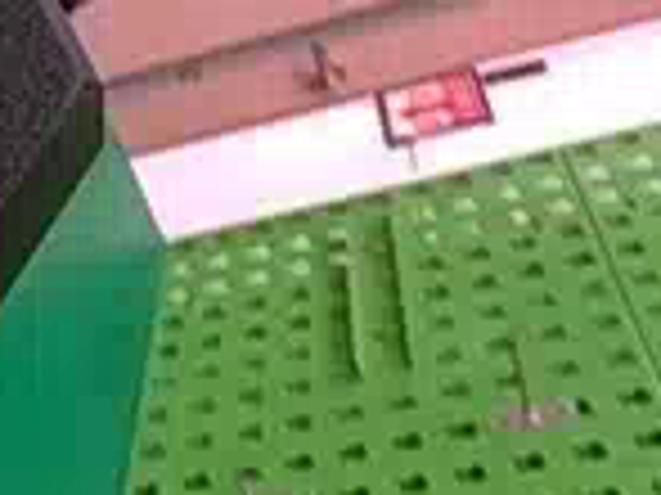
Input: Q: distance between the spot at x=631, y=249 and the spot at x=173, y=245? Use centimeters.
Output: My estimate is 55.2 centimeters.
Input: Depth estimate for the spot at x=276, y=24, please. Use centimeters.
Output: 202.0 centimeters, roughly.
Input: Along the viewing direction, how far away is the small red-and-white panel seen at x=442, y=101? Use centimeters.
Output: 159.8 centimeters, roughly.
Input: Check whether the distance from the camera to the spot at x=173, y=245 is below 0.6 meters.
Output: no
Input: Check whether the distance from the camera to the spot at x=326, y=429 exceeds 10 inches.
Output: yes
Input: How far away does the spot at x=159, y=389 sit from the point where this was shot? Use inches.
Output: Estimated at 39.7 inches.
